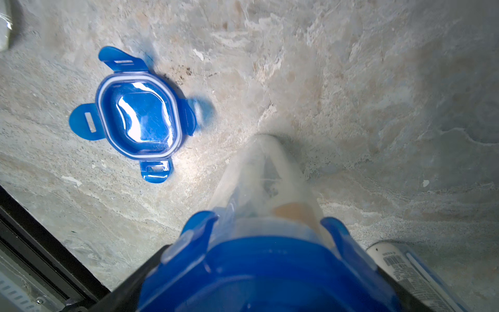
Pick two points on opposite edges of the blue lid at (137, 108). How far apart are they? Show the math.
Real size ~ 8.5 cm
Edges: (112, 146), (158, 77)
Size in pixels = sqrt((158 - 112)**2 + (146 - 77)**2) = 83 px
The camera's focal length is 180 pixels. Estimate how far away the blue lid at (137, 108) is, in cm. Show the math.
Distance from the camera = focal length * real size / size in pixels = 180 * 8.5 / 83 = 18.4 cm
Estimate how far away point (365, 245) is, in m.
0.234
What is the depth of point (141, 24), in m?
0.159
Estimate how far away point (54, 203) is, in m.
0.223
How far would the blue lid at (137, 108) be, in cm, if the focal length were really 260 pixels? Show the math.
Distance from the camera = focal length * real size / size in pixels = 260 * 8.5 / 83 = 26.6 cm
